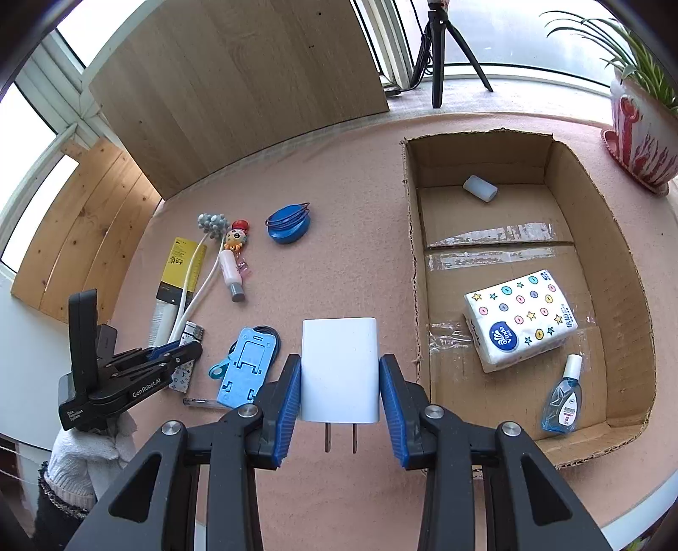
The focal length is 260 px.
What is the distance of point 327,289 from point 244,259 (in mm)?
125

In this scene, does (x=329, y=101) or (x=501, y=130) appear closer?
(x=501, y=130)

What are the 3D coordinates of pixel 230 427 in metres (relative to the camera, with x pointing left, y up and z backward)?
(0.034, -0.042, -0.069)

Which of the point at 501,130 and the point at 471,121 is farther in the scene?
the point at 471,121

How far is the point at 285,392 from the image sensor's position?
0.09 m

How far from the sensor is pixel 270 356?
223 millimetres

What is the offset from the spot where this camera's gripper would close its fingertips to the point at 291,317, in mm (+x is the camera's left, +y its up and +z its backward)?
(46, 14, -111)

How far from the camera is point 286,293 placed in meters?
0.26

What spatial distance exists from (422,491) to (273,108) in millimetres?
535

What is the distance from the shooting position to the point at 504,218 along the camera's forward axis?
20.1cm

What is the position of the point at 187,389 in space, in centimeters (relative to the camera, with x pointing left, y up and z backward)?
(17.5, -11.0, -24.9)

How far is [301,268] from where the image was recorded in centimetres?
26.2

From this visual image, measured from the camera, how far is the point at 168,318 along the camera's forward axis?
0.28m

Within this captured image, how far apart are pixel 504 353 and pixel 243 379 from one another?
8.01 inches

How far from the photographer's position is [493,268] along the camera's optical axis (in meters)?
0.19

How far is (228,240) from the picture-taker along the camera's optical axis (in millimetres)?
299

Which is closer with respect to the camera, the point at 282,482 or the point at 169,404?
the point at 282,482

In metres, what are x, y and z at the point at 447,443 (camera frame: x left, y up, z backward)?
(-0.031, -0.043, -0.061)

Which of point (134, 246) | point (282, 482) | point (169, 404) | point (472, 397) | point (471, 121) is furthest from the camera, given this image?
point (134, 246)

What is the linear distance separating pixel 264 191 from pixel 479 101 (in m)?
0.39

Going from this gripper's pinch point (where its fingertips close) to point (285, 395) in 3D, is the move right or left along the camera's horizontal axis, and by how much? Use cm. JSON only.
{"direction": "left", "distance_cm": 2.1}

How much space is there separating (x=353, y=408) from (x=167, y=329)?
0.29m

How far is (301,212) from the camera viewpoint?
10.86 inches

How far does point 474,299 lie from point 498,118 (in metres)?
0.32

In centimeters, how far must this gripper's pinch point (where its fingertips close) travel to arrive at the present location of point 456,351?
9.4

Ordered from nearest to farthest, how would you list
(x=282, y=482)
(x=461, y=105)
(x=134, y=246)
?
(x=282, y=482) < (x=461, y=105) < (x=134, y=246)

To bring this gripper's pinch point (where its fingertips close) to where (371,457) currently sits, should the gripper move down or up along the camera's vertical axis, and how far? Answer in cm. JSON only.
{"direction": "down", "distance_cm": 8.5}
